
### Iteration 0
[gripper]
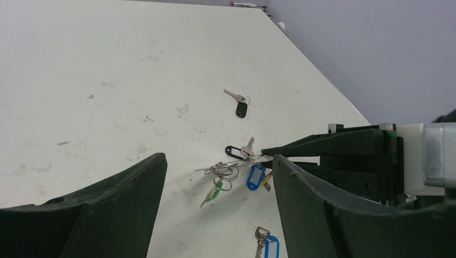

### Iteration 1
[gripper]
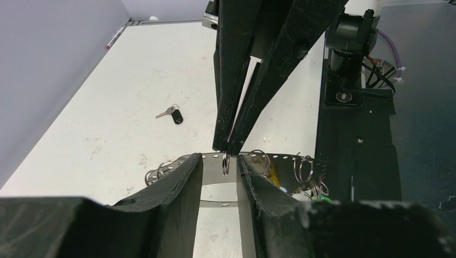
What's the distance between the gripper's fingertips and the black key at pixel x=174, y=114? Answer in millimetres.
433 millimeters.
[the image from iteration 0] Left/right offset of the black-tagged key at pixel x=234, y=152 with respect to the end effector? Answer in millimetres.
Right 19 millimeters.
